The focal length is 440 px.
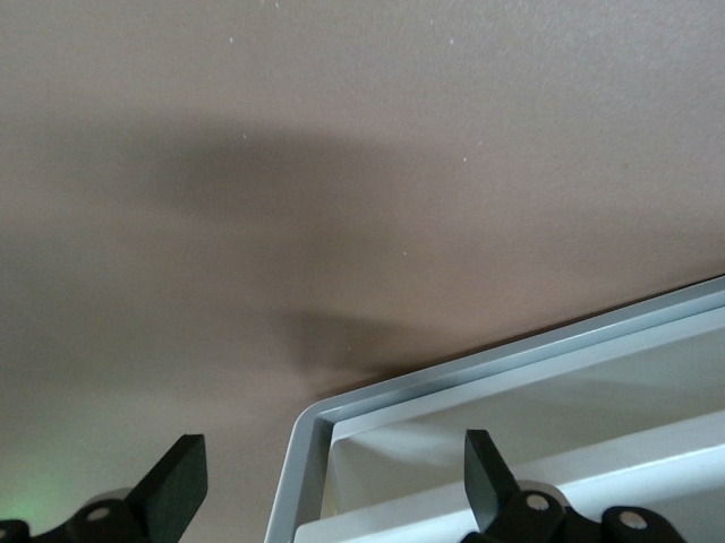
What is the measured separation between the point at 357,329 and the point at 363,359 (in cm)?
1.8

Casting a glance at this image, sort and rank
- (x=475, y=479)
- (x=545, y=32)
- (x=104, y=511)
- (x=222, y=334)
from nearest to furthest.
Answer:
1. (x=104, y=511)
2. (x=475, y=479)
3. (x=545, y=32)
4. (x=222, y=334)

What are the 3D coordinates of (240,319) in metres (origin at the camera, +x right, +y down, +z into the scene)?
(-0.065, 0.022, 0.228)

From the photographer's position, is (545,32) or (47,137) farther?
(47,137)

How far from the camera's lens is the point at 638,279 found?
8.15 inches

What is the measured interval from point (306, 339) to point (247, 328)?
0.031m

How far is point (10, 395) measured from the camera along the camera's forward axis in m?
0.258

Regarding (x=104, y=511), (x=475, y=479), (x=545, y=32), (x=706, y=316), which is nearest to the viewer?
(x=104, y=511)

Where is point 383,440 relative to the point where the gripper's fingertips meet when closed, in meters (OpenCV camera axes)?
(0.019, 0.016, 0.044)

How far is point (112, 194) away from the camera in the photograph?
0.663 feet

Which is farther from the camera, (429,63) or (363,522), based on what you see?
(429,63)

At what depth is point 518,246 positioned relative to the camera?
0.666 feet

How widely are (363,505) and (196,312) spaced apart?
0.124 meters

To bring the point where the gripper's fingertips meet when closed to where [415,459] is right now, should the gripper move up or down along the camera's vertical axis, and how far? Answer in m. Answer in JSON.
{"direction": "down", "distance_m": 0.019}

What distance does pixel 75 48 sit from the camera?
6.94 inches

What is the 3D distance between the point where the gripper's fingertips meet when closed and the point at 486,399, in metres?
0.076

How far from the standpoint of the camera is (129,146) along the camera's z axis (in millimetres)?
192

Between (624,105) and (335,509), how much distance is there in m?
0.206

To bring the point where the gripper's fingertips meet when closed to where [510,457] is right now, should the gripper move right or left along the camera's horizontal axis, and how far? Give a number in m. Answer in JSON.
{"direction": "right", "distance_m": 0.068}

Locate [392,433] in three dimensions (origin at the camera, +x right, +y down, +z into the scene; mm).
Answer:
(13, 75, 209)

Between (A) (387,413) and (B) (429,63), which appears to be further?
(A) (387,413)

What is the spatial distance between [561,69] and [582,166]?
4.1cm

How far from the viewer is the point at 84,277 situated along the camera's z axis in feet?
0.727

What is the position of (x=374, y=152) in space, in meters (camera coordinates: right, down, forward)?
(0.004, -0.053, 0.188)

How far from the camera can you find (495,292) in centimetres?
21.4

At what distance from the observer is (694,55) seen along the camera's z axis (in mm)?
167

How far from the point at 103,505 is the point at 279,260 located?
12.6 centimetres
